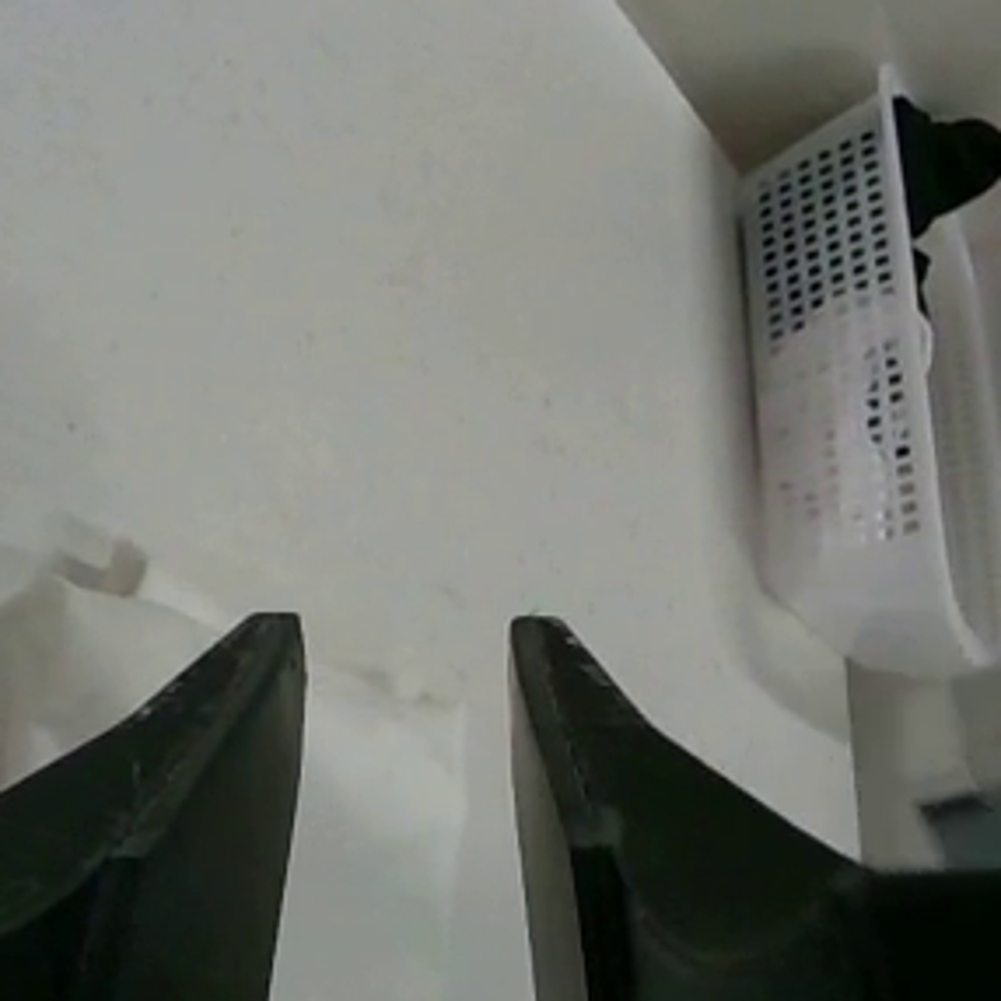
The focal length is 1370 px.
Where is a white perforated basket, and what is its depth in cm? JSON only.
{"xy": [883, 547], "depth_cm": 70.5}
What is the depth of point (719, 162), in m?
0.82
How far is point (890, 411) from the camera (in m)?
0.72
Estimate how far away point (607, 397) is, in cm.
61.3
